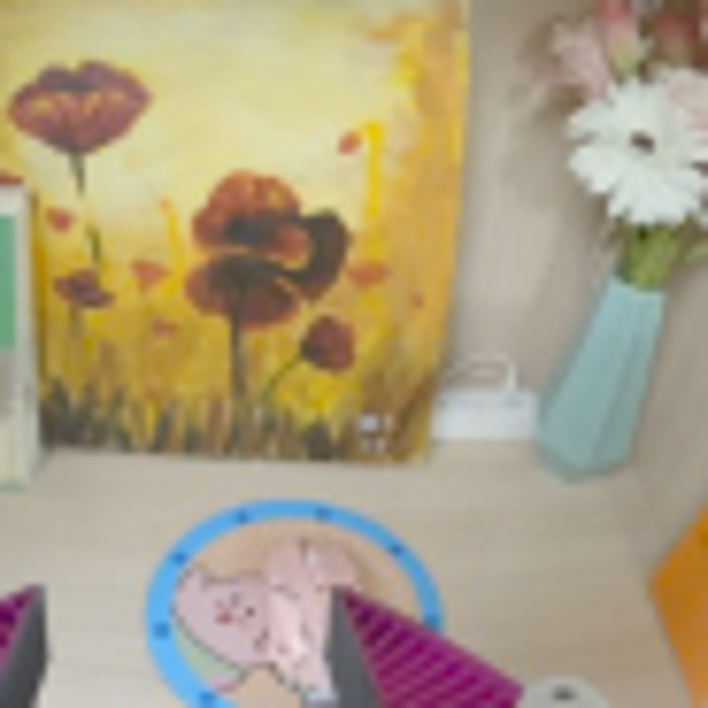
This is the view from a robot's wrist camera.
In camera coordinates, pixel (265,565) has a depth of 0.49 metres.
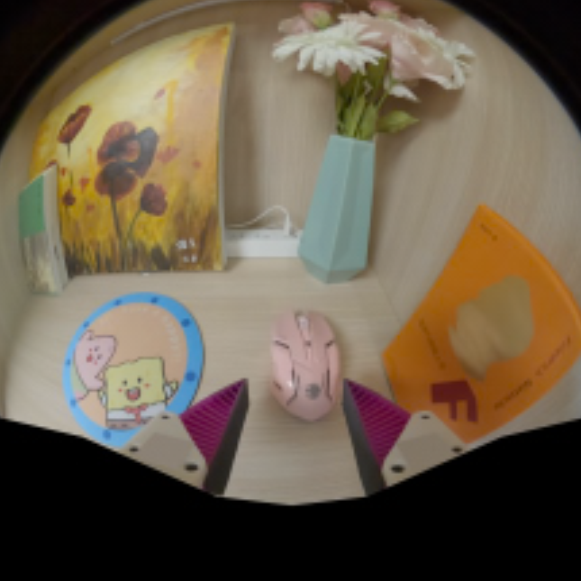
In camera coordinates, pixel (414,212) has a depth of 0.25 metres.
